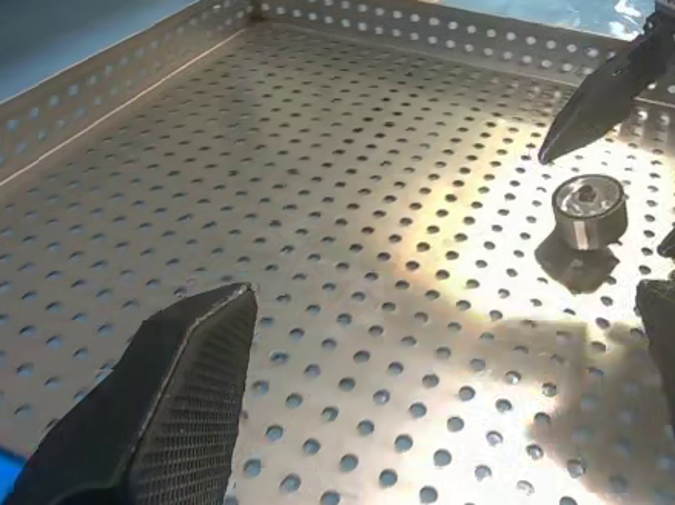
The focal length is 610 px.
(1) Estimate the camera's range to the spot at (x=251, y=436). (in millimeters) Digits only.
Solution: 220
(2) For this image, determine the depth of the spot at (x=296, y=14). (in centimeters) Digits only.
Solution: 50.5
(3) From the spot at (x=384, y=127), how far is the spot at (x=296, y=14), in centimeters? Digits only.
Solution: 17.9
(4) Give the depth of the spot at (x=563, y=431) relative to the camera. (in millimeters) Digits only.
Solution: 216
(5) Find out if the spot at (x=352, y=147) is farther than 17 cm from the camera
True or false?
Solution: True
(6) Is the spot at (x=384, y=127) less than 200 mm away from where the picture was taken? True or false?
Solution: False
